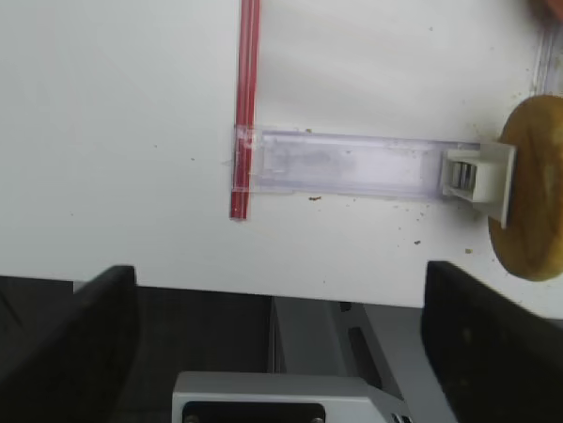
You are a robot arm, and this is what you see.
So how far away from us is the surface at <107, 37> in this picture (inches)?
9.9 inches.
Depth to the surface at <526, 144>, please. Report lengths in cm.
20.9 centimeters.
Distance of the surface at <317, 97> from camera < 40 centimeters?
Yes.
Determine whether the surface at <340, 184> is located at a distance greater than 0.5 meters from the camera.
No.
